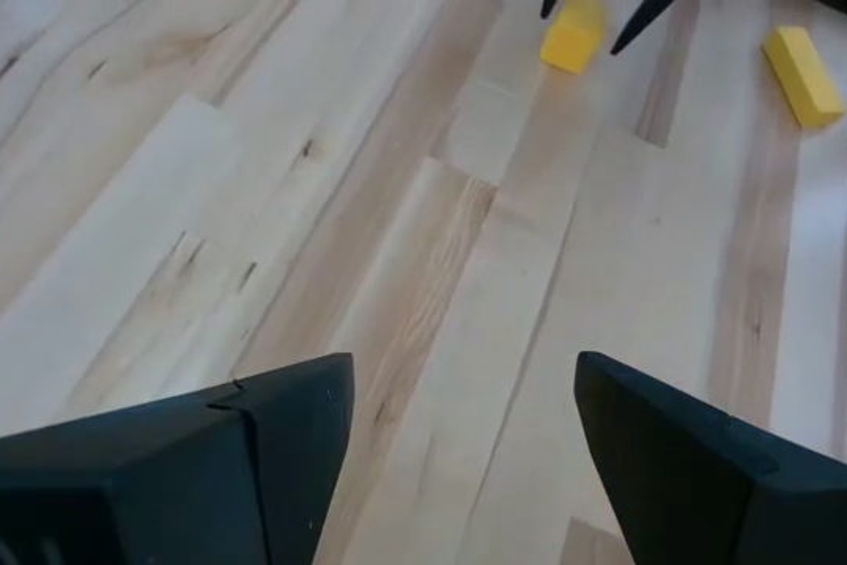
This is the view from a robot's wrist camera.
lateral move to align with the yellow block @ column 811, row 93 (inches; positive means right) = 10
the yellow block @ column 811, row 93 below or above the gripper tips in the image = above
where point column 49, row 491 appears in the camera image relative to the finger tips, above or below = below
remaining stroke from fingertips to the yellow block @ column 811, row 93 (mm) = 270
